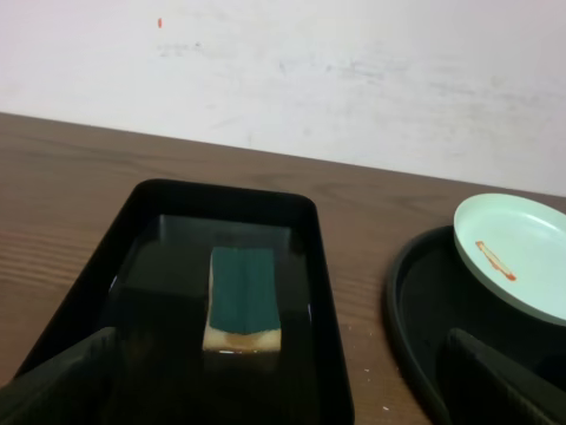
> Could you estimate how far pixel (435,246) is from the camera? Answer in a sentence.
Pixel (435,246) sits about 42.9 cm away.
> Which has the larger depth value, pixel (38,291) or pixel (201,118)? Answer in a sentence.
I think pixel (201,118).
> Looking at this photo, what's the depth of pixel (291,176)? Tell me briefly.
Roughly 55.4 cm.
